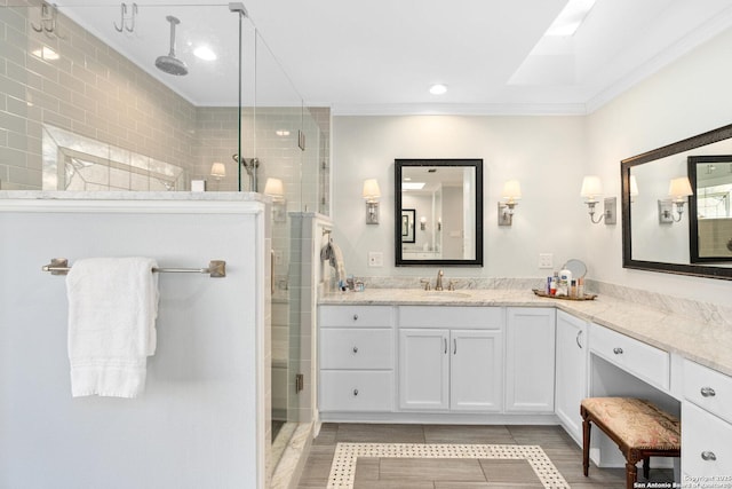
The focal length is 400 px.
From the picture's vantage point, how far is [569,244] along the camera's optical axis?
3258mm

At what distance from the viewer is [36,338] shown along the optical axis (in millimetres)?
1521

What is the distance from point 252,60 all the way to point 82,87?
0.65m

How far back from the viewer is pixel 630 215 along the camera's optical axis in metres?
2.66

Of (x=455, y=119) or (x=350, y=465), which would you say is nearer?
(x=350, y=465)

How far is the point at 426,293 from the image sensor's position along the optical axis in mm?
3051

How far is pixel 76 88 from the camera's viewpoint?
1.51m

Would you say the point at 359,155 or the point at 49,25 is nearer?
the point at 49,25

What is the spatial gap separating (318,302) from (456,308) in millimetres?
936

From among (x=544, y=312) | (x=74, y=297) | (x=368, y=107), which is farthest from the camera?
(x=368, y=107)

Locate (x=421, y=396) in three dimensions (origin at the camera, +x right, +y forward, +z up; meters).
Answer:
(0.38, 2.68, -1.03)

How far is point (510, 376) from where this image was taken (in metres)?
2.66

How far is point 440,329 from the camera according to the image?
2.68 meters

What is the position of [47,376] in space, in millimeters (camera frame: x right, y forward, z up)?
(-1231, 1528, -508)

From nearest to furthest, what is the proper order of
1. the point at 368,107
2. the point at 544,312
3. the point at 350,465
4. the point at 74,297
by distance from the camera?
the point at 74,297 < the point at 350,465 < the point at 544,312 < the point at 368,107

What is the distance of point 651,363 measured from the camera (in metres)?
1.71

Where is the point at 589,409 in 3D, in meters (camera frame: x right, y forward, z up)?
(1.15, 2.03, -0.85)

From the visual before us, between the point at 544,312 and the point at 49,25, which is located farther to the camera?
the point at 544,312

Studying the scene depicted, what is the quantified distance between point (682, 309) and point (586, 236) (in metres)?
1.11

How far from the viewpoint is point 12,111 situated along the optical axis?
1.56m

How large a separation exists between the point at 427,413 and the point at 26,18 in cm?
295

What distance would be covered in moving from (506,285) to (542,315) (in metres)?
0.63

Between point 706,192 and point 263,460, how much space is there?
8.06 feet
